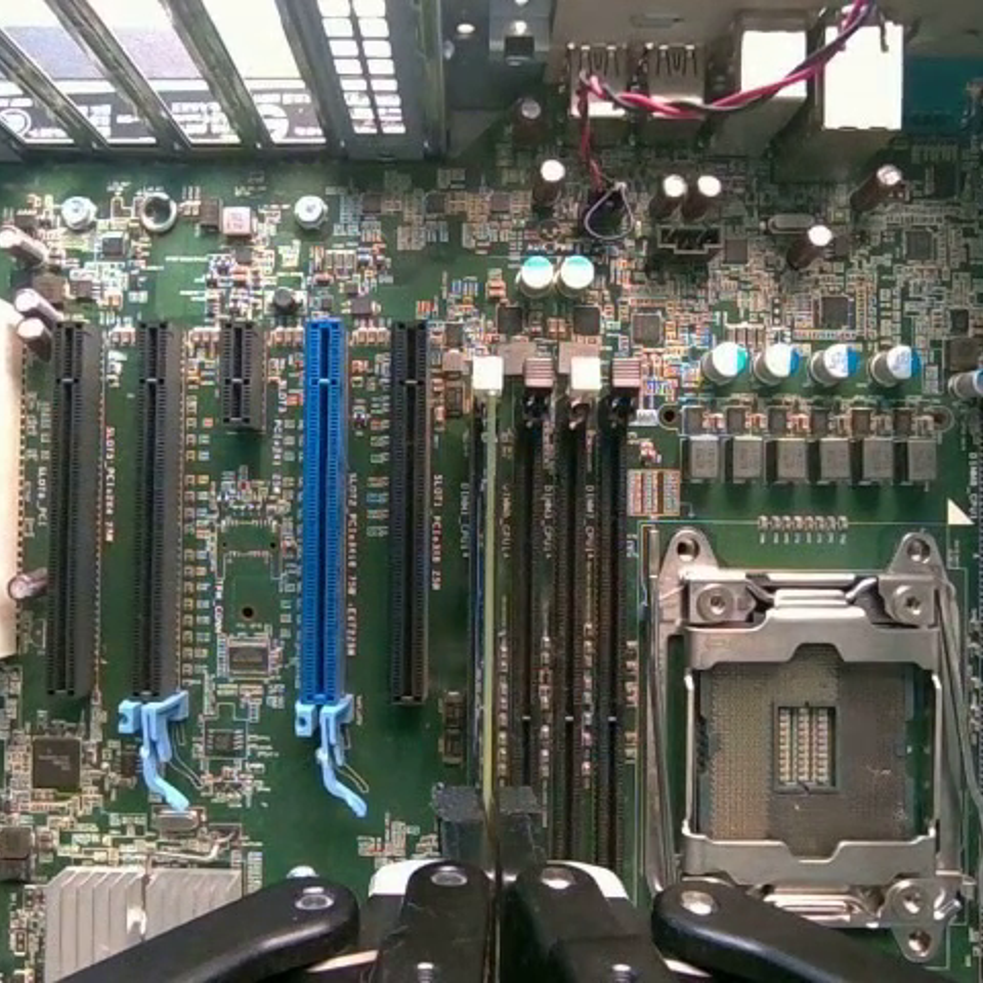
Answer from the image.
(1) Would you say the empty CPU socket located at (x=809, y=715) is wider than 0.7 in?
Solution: yes
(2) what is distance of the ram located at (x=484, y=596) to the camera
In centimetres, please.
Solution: 19.4 cm
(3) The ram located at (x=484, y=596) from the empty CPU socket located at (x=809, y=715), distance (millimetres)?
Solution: 84 mm
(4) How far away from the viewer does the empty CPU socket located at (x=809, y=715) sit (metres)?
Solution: 0.193 m
